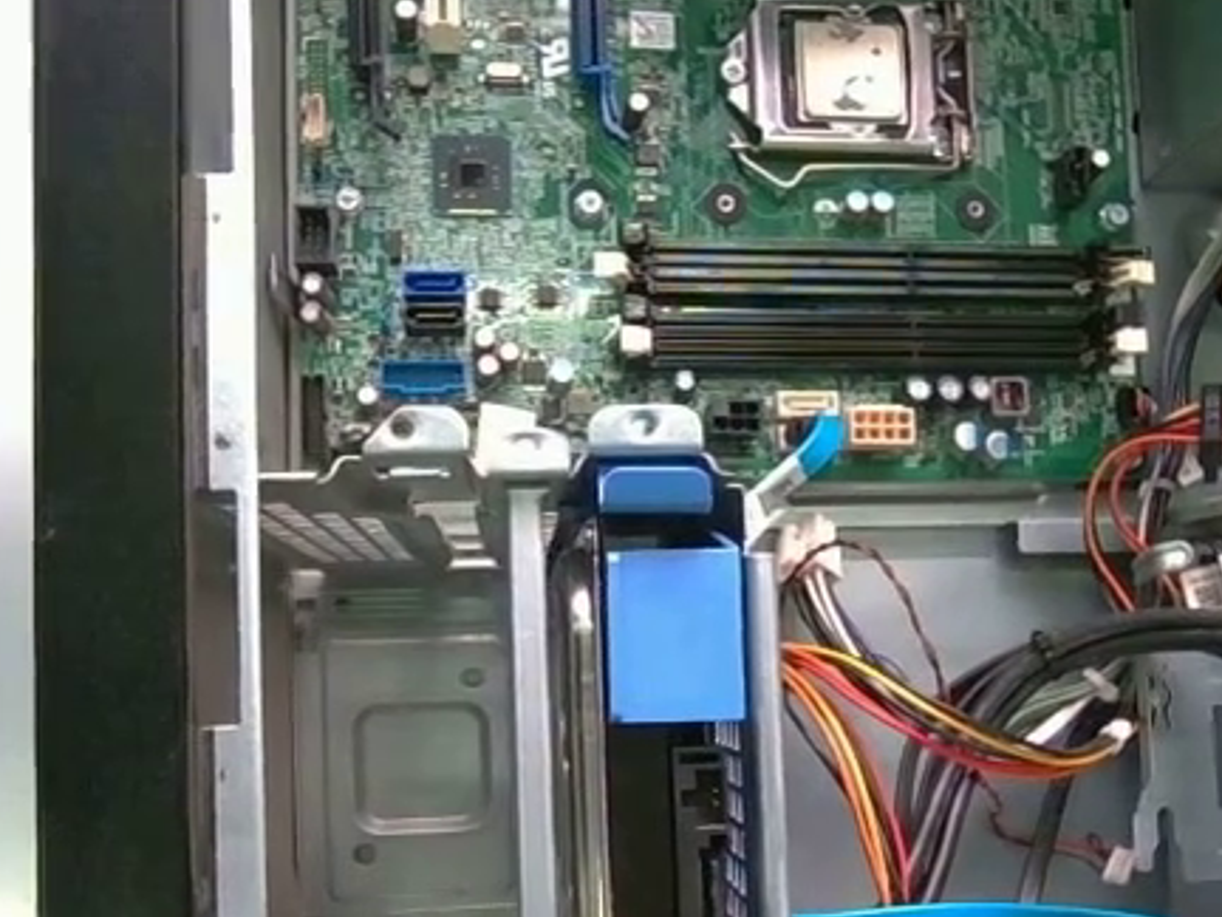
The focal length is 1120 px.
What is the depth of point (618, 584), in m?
0.172
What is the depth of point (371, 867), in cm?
31.6
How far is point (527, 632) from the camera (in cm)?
17.3
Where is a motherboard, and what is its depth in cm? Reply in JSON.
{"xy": [765, 168], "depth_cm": 32.8}
